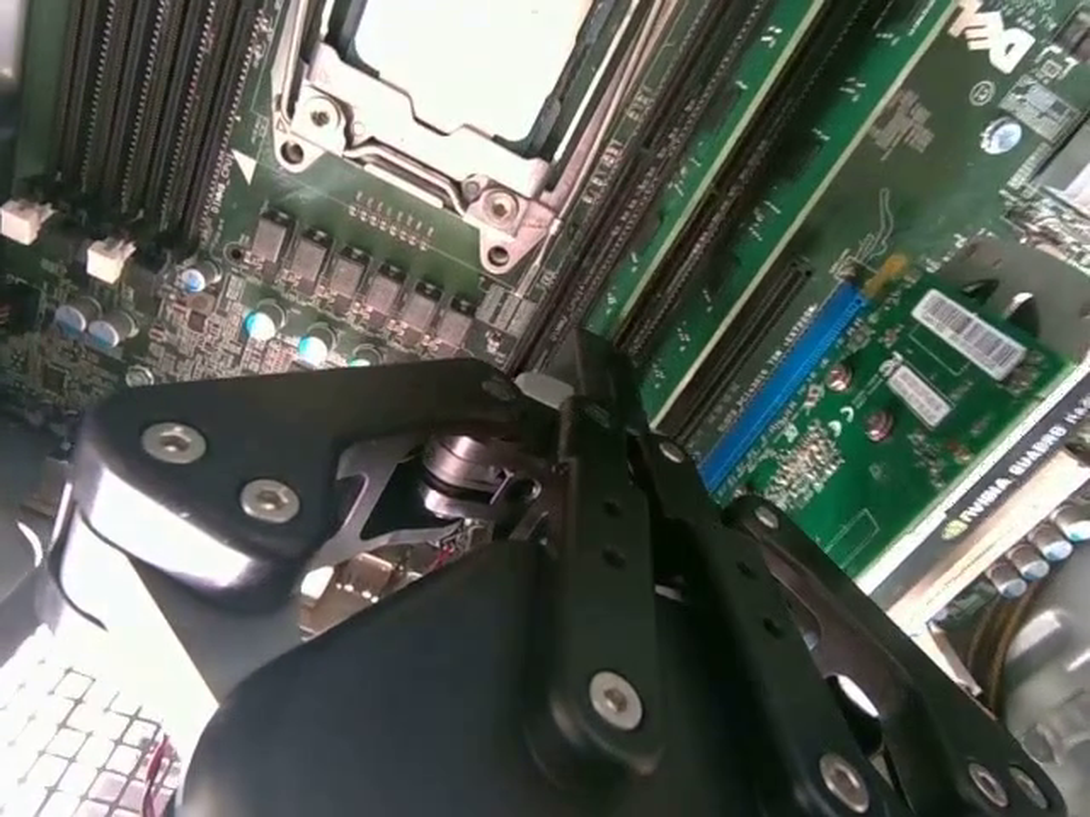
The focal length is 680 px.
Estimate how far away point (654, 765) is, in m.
0.06
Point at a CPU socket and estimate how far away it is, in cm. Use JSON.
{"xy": [479, 106], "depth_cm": 15.3}
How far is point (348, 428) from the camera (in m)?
0.09
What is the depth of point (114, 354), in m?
0.19
